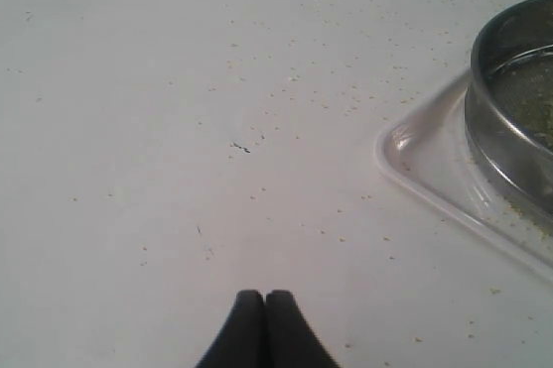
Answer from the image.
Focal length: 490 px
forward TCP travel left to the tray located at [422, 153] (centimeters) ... 19.6
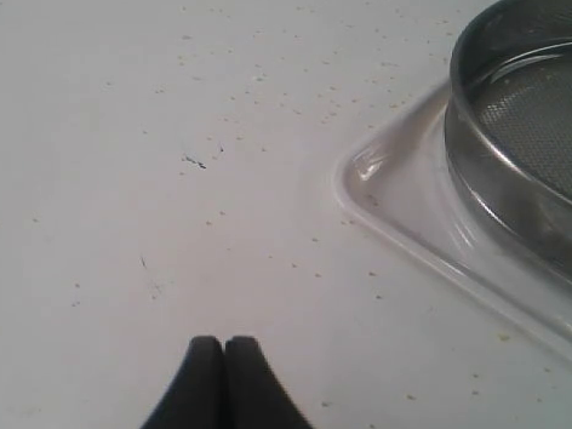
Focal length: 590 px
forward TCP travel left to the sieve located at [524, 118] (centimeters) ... 21.8
